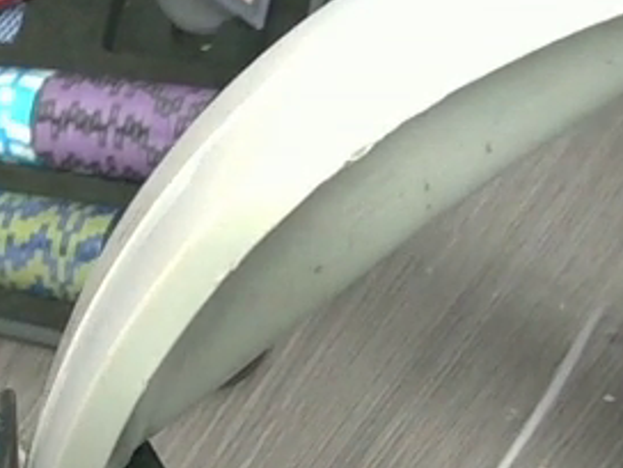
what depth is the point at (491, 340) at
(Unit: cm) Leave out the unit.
40.0

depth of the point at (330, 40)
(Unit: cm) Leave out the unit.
9.7

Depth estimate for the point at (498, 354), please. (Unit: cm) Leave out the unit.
39.8

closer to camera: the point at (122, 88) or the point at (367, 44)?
point at (367, 44)

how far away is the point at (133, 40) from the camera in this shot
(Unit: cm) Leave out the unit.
40.9

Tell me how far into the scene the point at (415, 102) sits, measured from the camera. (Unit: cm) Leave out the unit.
9.1

